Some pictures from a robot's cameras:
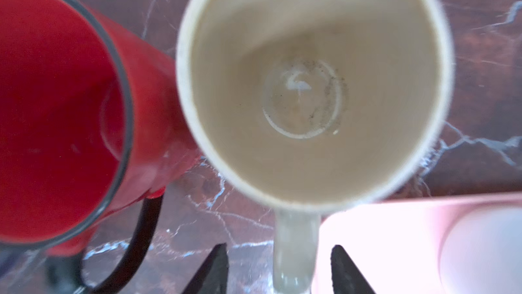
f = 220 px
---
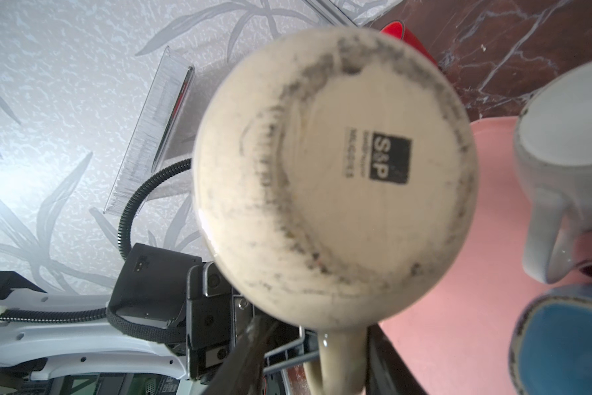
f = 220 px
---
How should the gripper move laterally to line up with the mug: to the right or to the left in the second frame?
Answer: Right
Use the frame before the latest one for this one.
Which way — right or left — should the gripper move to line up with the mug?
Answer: Left
